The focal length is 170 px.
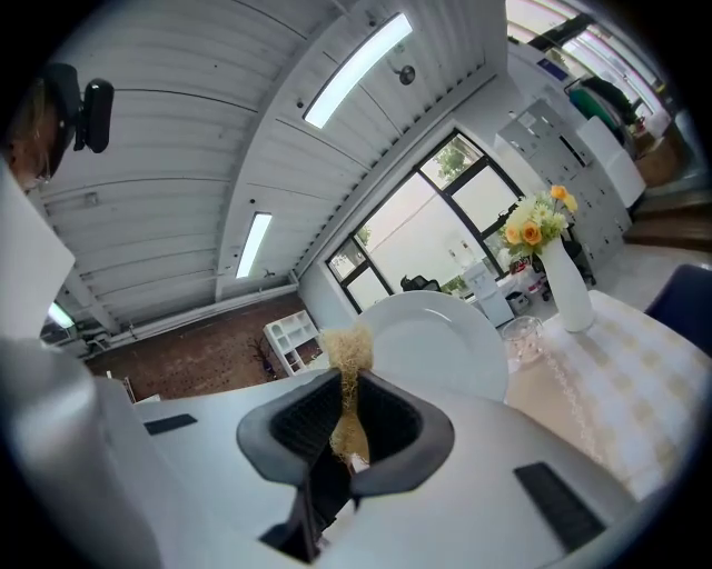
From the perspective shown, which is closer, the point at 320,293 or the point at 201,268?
the point at 201,268

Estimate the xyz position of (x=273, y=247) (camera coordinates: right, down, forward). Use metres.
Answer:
(-1.368, -0.713, 2.726)

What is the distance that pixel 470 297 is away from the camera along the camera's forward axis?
2.16m

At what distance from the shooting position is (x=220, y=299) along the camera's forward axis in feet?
9.30

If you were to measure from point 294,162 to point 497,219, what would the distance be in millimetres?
2694

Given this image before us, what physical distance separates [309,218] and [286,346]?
2523mm

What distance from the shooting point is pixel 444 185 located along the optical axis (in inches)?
82.12

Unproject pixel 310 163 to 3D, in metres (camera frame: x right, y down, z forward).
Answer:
(-0.487, -1.490, 1.711)

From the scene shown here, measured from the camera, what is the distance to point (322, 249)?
3.39 m

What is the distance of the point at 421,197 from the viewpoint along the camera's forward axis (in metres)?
2.36

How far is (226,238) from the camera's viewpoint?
1745mm

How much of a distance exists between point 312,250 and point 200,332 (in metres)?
2.70

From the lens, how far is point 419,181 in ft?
7.51

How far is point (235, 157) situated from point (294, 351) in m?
3.32

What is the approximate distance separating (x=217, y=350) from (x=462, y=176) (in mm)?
4865

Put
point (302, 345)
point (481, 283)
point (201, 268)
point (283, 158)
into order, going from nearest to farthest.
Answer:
point (283, 158) < point (481, 283) < point (201, 268) < point (302, 345)

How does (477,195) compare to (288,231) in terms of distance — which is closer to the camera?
(477,195)

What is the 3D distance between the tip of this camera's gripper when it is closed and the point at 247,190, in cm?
216.1

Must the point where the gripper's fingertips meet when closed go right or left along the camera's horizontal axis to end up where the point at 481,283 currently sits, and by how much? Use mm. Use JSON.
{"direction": "right", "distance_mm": 1518}

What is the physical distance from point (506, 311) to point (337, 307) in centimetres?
290.0

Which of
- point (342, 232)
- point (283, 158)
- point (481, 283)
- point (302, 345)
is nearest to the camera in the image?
point (283, 158)

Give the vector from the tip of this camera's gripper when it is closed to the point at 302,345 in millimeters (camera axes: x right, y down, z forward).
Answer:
(-1090, 1212, 3424)

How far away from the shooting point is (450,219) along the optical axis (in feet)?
7.20

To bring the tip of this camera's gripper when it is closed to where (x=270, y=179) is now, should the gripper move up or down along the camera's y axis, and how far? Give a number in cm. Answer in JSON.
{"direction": "up", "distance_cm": 128.6}

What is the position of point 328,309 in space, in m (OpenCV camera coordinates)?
(-0.510, 0.479, 3.691)

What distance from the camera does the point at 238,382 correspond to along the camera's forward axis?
2351 mm
